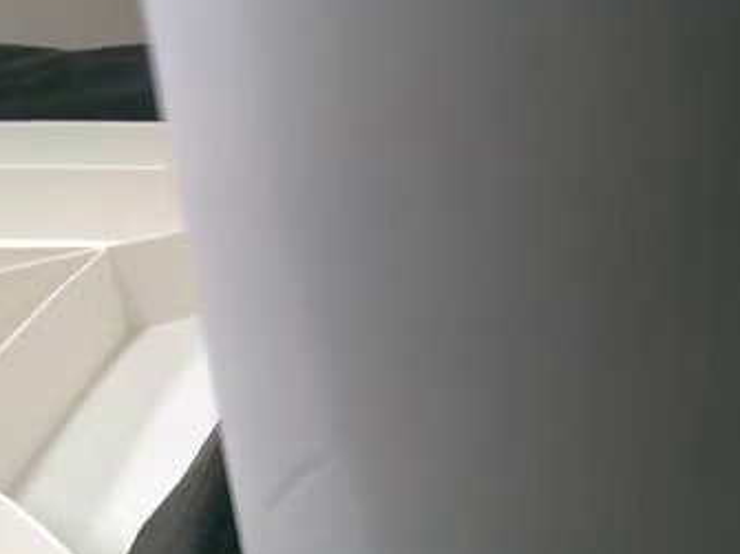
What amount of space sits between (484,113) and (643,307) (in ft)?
0.041

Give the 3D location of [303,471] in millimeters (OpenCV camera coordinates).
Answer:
(-4, 12, 55)

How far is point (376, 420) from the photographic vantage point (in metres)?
0.050

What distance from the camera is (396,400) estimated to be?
49 millimetres

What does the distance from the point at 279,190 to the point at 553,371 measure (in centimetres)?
1.8

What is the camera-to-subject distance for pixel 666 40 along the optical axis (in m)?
0.037

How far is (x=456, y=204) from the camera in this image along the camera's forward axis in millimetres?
43

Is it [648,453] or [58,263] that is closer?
[648,453]

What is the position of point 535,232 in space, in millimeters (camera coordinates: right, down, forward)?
(8, -2, 43)

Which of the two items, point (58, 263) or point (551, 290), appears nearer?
point (551, 290)

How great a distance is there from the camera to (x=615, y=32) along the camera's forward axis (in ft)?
0.124

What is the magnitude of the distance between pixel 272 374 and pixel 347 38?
22 millimetres

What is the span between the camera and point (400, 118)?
0.043m

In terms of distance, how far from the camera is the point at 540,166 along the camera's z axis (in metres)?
0.041

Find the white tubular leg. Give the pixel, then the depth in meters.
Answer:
[632, 268], 0.042 meters

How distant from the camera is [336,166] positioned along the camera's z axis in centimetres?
4.6
